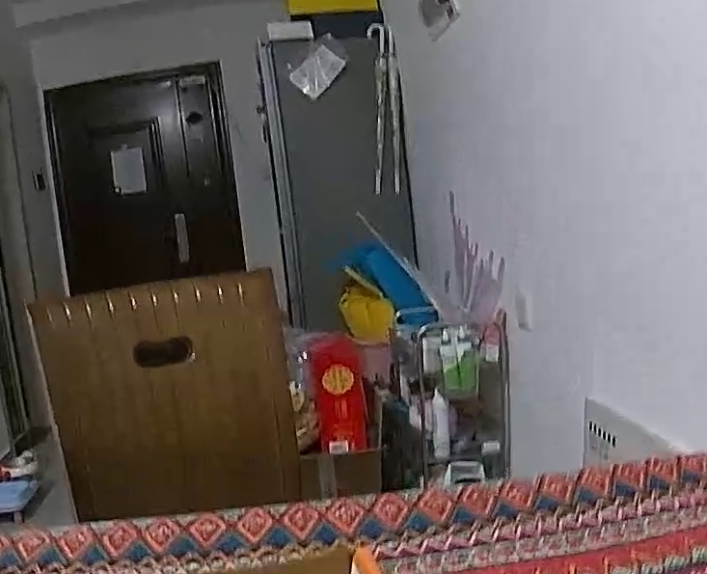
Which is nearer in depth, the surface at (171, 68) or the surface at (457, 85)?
The surface at (457, 85).
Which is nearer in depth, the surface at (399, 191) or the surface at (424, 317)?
The surface at (424, 317).
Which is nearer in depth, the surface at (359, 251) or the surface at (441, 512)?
The surface at (441, 512).
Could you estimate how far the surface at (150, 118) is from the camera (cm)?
447 cm.
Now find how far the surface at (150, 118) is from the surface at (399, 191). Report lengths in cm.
222 cm.
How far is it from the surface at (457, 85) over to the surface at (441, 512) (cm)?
182 cm.
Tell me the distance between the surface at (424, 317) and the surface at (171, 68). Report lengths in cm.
288 cm.
